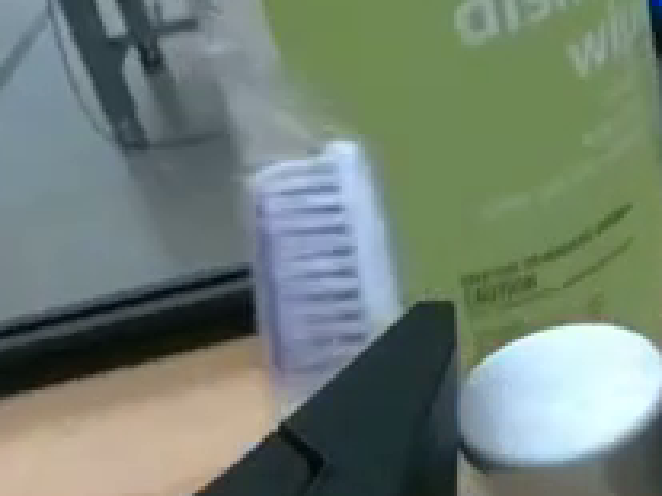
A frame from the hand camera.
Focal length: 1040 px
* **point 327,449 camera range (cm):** 7.5
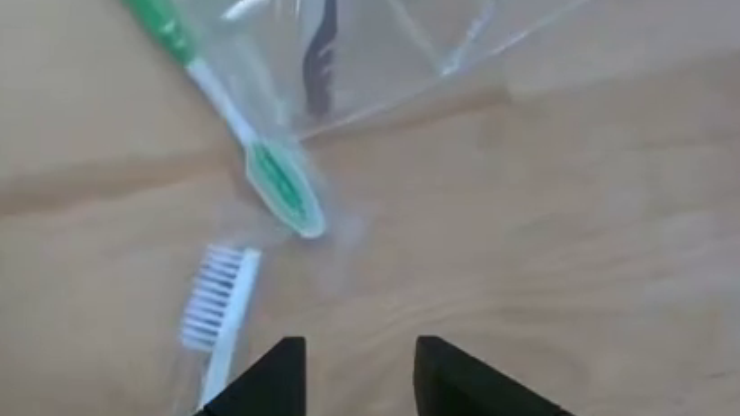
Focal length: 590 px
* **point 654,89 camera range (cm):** 19.9
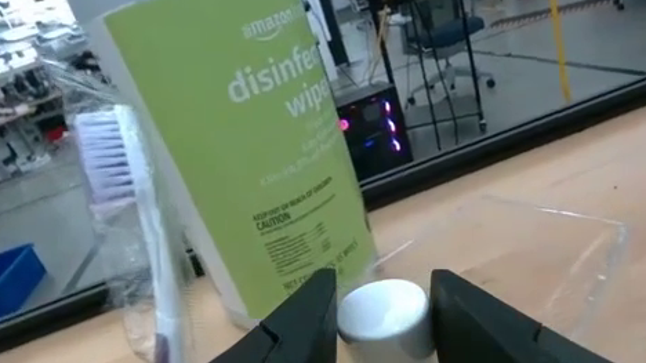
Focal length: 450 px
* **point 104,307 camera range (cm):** 32.8
